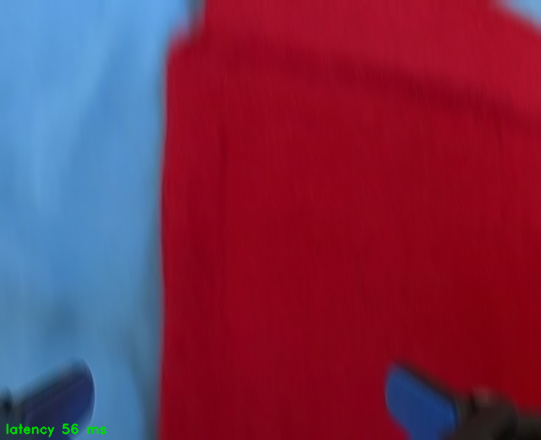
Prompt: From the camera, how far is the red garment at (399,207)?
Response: 25.2cm from the camera.

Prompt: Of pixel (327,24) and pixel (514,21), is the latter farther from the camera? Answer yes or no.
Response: Yes.

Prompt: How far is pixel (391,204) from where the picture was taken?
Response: Roughly 25.2cm from the viewpoint.

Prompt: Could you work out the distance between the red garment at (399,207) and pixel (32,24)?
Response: 26.7cm

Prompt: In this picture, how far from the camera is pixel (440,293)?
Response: About 23.3cm.

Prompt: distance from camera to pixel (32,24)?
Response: Roughly 26.4cm from the viewpoint.

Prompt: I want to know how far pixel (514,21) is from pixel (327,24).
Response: Approximately 27.7cm.

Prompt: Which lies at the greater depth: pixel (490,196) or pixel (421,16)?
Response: Pixel (421,16) is farther.

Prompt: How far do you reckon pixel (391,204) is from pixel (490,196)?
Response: They're about 8.3cm apart.

